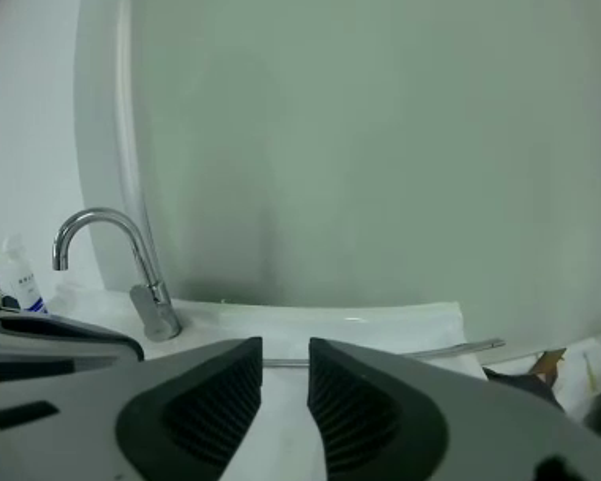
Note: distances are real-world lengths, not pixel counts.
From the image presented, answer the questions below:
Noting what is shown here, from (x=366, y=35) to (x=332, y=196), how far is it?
382 millimetres

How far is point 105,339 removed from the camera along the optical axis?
0.11m

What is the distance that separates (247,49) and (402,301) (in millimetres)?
743

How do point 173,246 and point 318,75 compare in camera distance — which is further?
point 173,246

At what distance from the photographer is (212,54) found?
1.568 feet

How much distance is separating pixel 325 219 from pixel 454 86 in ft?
1.42

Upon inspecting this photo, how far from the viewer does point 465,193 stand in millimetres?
492

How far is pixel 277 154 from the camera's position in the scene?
53.4 centimetres

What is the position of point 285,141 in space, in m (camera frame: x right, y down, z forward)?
(-0.033, -0.229, 0.523)

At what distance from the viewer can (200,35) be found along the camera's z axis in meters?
0.46

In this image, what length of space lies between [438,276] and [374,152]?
0.34m

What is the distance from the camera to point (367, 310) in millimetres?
390

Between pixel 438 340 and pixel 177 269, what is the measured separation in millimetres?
688

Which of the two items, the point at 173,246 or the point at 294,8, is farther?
the point at 173,246

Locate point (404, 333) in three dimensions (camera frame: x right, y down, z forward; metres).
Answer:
(0.168, 0.151, 0.365)

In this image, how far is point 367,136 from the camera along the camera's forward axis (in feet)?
1.61

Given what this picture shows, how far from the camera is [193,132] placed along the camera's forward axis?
0.55 meters

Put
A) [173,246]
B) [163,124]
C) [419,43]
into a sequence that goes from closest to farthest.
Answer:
[419,43]
[163,124]
[173,246]

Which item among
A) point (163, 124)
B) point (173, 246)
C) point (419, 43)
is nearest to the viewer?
point (419, 43)

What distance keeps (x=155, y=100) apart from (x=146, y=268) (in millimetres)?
491

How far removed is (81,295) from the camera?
0.51m

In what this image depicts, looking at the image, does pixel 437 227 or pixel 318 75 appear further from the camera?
pixel 437 227

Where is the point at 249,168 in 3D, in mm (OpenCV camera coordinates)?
(-124, -175, 555)
